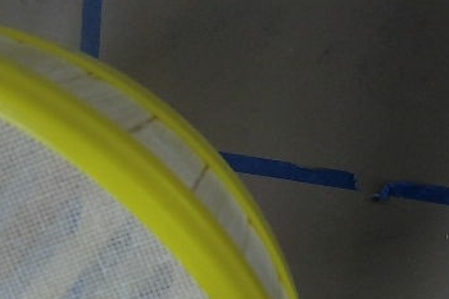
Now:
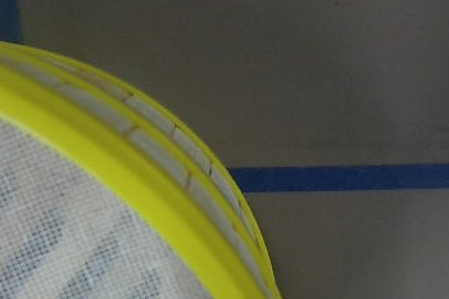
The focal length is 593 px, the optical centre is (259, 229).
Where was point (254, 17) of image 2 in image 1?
out of view
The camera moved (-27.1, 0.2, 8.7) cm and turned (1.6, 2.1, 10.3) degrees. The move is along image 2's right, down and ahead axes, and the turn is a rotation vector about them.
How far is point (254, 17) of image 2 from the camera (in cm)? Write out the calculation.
Same point in image 1: out of view, so can't triangulate
Depth by eye: about 21.3 cm
